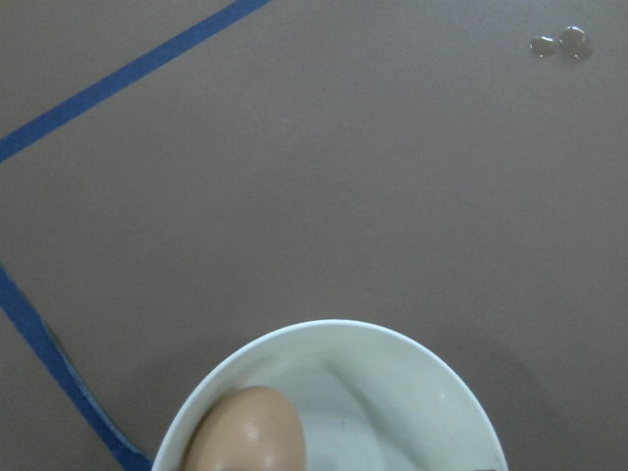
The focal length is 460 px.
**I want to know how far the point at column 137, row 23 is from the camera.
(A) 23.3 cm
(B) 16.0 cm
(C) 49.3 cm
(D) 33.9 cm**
A

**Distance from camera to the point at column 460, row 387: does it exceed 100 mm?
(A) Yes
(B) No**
A

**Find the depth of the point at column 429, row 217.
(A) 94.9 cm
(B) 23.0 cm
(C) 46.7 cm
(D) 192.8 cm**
B

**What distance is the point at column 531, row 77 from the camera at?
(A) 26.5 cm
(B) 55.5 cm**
A

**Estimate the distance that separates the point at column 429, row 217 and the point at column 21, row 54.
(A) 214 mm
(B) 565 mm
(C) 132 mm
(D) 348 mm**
A

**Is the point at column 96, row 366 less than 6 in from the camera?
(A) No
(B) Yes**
A

